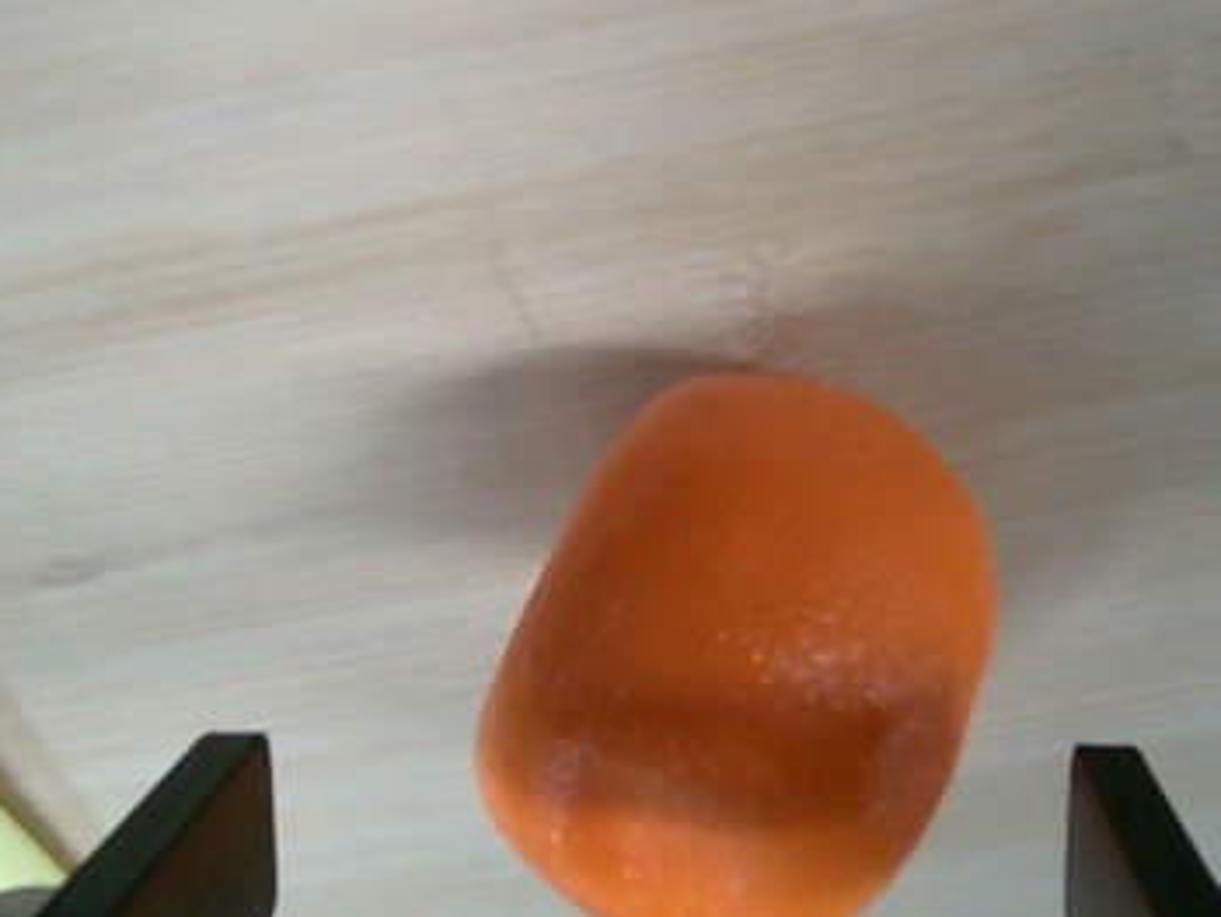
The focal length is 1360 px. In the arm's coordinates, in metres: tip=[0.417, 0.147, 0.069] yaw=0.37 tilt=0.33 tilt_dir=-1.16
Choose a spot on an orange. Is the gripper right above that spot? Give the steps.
Orange: pixel (741, 667)
Spot straight below the gripper: (672, 819)
Error right in the picture ~ 0.009 m
Error up in the picture ~ 0.022 m
Picture right, in the arm's axes = (cos(yaw), sin(yaw)) = (cos(0.37), sin(0.37)) = (0.932, 0.362)
Picture up, in the arm's axes = (-sin(yaw), cos(yaw)) = (-0.362, 0.932)
Move = error right * picture right + error up * picture up = 0.009 * (0.932, 0.362) + 0.022 * (-0.362, 0.932) = (0.000, 0.024) m
New position = tip + move = (0.417, 0.147) + (0.000, 0.024) = (0.417, 0.171) m
Length of the move = sqrt(0.000**2 + 0.024**2) = 0.024 m
Lined up (within 0.02 m)? 0.024 >= 0.02, so no
